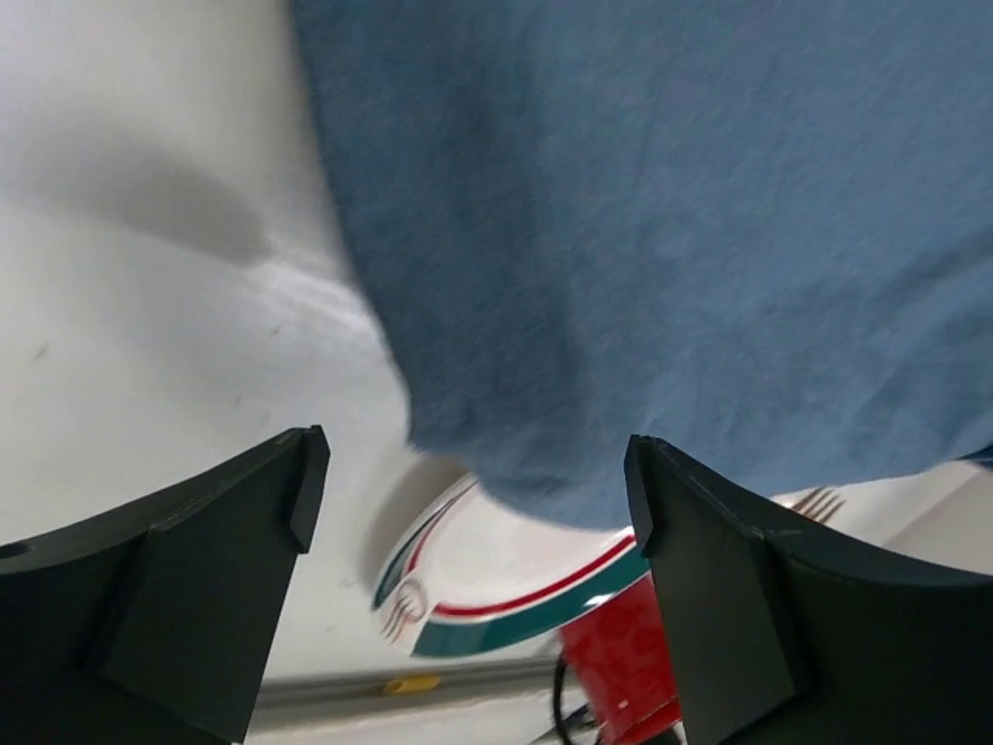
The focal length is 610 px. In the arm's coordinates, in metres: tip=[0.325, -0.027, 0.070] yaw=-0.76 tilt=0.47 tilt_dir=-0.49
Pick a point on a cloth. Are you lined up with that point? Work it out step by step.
Cloth: pixel (694, 224)
Spot straight below the gripper: (444, 400)
Gap right in the image ≈ 0.105 m
Gap up in the image ≈ 0.010 m
Image right, in the arm's axes = (cos(yaw), sin(yaw)) = (cos(-0.76), sin(-0.76)) = (0.725, -0.689)
Image up, in the arm's axes = (-sin(yaw), cos(yaw)) = (0.689, 0.725)
Move = gap right * image right + gap up * image up = 0.105 * (0.725, -0.689) + 0.010 * (0.689, 0.725) = (0.083, -0.065) m
Target = tip + move = (0.325, -0.027) + (0.083, -0.065) = (0.408, -0.092) m
Length of the move = sqrt(0.083^2 + (-0.065)^2) = 0.105 m
Lined up (within 0.02 m)? 0.105 >= 0.02, so no
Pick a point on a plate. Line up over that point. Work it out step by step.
Plate: pixel (481, 578)
Spot straight below the gripper: (444, 400)
Gap right in the image ≈ 0.029 m
Gap up in the image ≈ -0.197 m
Image right, in the arm's axes = (cos(yaw), sin(yaw)) = (cos(-0.76), sin(-0.76)) = (0.725, -0.689)
Image up, in the arm's axes = (-sin(yaw), cos(yaw)) = (0.689, 0.725)
Move = gap right * image right + gap up * image up = 0.029 * (0.725, -0.689) + (-0.197) * (0.689, 0.725) = (-0.115, -0.163) m
Target = tip + move = (0.325, -0.027) + (-0.115, -0.163) = (0.210, -0.190) m
Length of the move = sqrt((-0.115)^2 + (-0.163)^2) = 0.199 m
Lined up before moving (within 0.02 m)? 0.199 >= 0.02, so no
